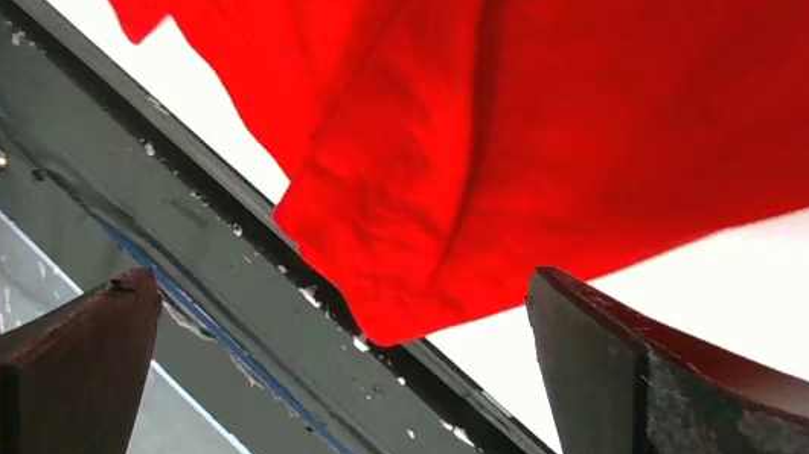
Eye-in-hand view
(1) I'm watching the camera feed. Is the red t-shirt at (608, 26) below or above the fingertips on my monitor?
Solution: above
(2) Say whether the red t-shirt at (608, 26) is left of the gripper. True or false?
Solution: false
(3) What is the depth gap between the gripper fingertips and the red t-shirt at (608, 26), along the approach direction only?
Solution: about 0.045m
